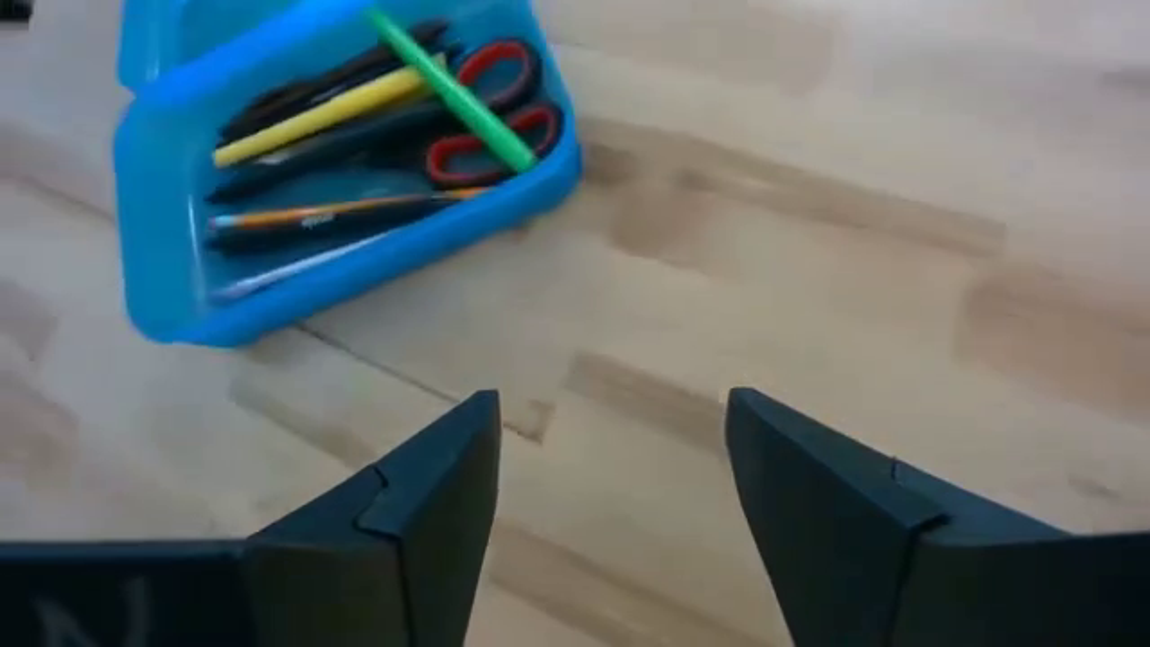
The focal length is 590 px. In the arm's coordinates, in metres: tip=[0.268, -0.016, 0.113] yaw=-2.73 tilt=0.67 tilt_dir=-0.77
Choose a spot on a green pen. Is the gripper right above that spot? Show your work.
Green pen: at (450, 90)
Where the gripper would land: (693, 448)
Error right in the image ≈ -0.095 m
Error up in the image ≈ 0.154 m
Image right, in the arm's axes = (cos(yaw), sin(yaw)) = (cos(-2.73), sin(-2.73)) = (-0.916, -0.400)
Image up, in the arm's axes = (-sin(yaw), cos(yaw)) = (0.400, -0.916)
Move = error right × image right + error up × image up = -0.095 × (-0.916, -0.400) + 0.154 × (0.400, -0.916) = (0.149, -0.103) m
New position = tip + move = (0.268, -0.016) + (0.149, -0.103) = (0.417, -0.119) m
Distance to move = √(0.149² + (-0.103)²) = 0.181 m
Lined up (within 0.02 m)? 0.181 ≥ 0.02, so no
